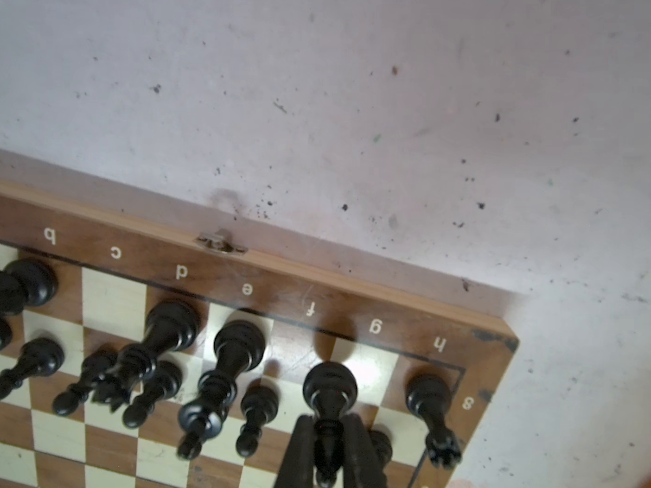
<question>How far is the spot at pixel 96,225 from me, looking through this camera? Report lengths in inches. Format: JSON</question>
<answer>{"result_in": 4.6}</answer>
<question>Distance of the spot at pixel 493,85 from the lens? Report lengths in inches. Format: JSON</question>
<answer>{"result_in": 4.2}</answer>
<question>I'd like the distance from the camera to the spot at pixel 77,174. Report lengths in inches. Format: JSON</question>
<answer>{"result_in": 5.0}</answer>
